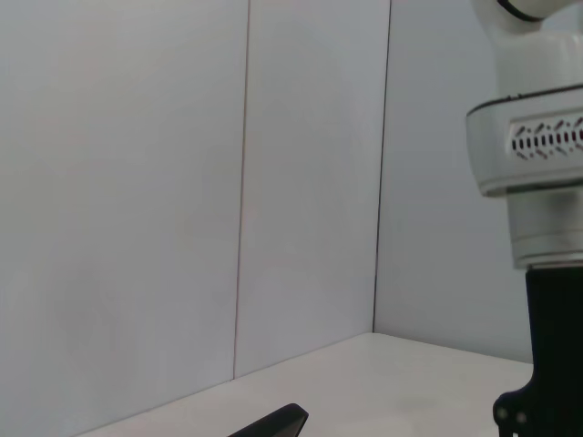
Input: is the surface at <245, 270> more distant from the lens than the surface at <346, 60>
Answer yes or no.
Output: no
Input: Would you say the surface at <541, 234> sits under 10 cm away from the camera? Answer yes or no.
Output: no
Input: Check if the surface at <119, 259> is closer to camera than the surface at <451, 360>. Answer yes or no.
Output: yes
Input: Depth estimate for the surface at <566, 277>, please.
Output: about 33.9 cm
